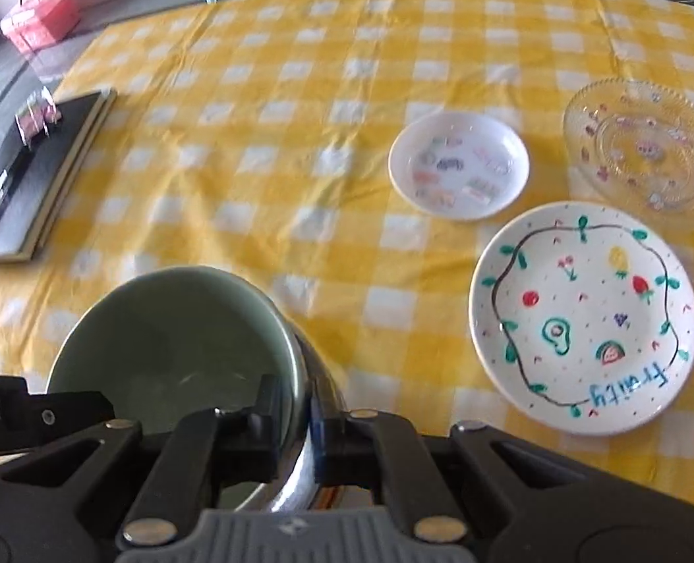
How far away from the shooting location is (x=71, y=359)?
5.84 inches

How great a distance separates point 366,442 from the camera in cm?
9.4

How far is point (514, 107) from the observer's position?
357 millimetres

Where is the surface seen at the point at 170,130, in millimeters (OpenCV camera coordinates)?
(-160, -140, 419)

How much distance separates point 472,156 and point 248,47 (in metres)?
0.27

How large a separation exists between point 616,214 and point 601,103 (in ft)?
0.38

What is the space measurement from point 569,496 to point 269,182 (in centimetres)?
33.3

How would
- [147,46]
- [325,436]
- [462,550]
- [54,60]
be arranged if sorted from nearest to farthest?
[462,550]
[325,436]
[147,46]
[54,60]

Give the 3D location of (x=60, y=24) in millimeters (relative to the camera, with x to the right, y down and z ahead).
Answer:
(-1072, -992, 1468)

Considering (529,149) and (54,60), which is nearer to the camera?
(529,149)

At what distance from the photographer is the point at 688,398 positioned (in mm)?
233

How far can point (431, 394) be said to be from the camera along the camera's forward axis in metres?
0.27

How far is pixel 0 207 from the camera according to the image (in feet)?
1.29

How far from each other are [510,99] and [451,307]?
187mm

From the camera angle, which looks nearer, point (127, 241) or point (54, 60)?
point (127, 241)

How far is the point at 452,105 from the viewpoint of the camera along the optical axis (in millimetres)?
369

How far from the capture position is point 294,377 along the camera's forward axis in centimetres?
13.2

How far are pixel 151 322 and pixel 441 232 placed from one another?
208 mm

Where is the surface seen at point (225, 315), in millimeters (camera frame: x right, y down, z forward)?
(-40, 11, 160)

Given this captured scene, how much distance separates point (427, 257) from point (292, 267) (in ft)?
0.29

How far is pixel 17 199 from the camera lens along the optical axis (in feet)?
1.28

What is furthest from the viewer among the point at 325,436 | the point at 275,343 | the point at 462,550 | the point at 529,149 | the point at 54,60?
the point at 54,60

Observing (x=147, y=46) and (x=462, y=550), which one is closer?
(x=462, y=550)
